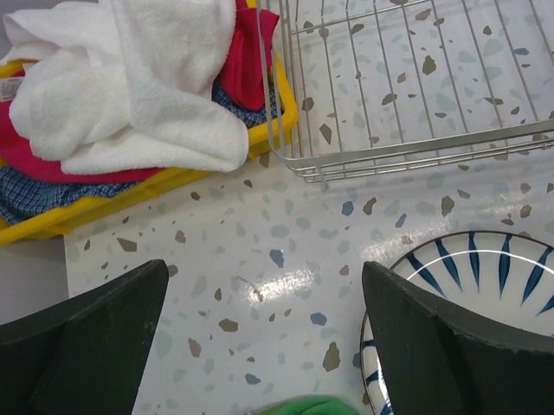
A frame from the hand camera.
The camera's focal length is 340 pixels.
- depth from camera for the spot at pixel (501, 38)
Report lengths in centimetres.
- 36.3 centimetres
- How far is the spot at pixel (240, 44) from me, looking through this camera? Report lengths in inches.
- 13.5 inches
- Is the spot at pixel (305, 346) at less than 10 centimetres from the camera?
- No
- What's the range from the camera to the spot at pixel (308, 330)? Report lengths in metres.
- 0.326 metres
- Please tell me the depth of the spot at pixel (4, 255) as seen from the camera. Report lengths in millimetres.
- 383 millimetres
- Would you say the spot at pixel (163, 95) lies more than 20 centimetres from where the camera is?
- Yes
